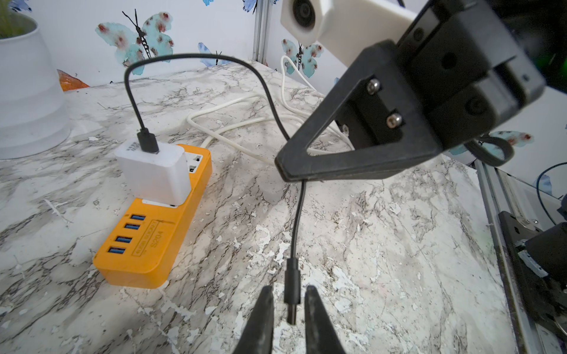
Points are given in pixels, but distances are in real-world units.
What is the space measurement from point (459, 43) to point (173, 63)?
1.914ft

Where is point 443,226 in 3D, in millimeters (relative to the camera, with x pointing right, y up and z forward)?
(250, -69, 317)

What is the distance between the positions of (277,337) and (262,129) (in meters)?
0.311

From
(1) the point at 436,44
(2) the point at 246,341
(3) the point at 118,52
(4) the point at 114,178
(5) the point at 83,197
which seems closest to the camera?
(2) the point at 246,341

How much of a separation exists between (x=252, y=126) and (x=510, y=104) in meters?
0.359

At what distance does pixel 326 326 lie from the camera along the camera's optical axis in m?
0.067

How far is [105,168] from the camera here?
251 mm

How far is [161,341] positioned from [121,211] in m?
0.135

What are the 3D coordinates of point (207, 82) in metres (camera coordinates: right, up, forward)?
(-0.188, 0.220, 0.476)

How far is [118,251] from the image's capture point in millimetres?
165

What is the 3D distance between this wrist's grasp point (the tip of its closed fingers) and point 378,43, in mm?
121

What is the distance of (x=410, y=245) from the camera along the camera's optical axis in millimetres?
277

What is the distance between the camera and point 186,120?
0.357 metres

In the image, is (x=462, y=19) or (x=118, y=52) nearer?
(x=462, y=19)

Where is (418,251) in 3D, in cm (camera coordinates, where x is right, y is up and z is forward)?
(18.1, -9.1, 27.3)

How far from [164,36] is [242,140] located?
1.054 ft

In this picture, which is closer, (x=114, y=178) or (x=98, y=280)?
(x=98, y=280)

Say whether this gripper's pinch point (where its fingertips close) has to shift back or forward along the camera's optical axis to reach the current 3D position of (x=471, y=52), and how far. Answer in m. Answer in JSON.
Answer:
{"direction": "back", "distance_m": 0.020}

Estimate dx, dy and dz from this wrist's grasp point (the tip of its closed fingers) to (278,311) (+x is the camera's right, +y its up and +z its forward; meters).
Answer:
(-0.007, -0.065, 0.091)

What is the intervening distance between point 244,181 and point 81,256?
17.8 cm

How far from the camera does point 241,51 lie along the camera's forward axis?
25.24 inches

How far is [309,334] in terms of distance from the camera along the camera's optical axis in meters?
0.070

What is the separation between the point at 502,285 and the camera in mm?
266

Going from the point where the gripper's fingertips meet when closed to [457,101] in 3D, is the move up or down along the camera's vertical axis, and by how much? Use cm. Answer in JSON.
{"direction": "up", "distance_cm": 8.1}

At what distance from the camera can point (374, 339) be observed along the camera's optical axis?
0.189m

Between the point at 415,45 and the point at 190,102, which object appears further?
the point at 190,102

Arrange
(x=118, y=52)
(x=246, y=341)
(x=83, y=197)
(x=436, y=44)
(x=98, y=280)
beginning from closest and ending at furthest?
(x=246, y=341), (x=436, y=44), (x=98, y=280), (x=83, y=197), (x=118, y=52)
